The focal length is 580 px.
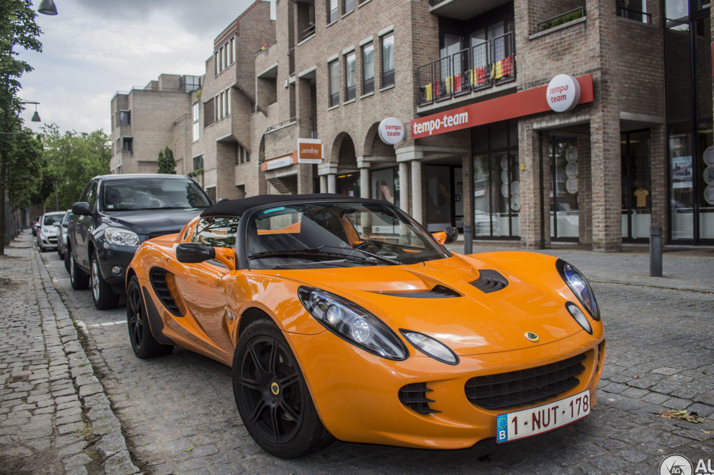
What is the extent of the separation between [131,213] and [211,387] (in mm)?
4929

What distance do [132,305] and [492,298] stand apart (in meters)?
3.57

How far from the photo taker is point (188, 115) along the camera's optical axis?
6855 centimetres

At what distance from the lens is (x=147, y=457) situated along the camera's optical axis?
10.2 ft

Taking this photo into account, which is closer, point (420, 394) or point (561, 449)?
point (420, 394)

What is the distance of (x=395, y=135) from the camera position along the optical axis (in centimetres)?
2129

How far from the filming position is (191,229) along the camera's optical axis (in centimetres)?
476

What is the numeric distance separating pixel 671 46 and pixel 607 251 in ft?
20.0

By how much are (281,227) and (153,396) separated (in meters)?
1.61

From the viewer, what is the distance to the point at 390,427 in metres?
2.48

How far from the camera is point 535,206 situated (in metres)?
16.3

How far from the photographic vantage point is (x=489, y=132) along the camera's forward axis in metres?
20.6

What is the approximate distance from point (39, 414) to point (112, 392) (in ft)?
1.77

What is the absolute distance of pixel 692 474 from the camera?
260 centimetres

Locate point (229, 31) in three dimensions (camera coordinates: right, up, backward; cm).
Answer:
(-885, 1433, -4025)

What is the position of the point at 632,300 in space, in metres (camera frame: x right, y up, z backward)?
(3.60, -0.83, -7.50)

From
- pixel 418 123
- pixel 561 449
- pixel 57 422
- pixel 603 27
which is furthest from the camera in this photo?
pixel 418 123

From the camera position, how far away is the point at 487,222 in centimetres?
2096

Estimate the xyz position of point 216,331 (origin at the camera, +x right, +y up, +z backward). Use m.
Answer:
(-0.92, -0.62, -3.79)

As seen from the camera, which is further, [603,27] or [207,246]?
[603,27]

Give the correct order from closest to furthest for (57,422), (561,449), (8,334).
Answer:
(561,449) → (57,422) → (8,334)

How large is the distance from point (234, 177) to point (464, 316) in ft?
141

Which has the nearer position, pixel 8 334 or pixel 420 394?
pixel 420 394
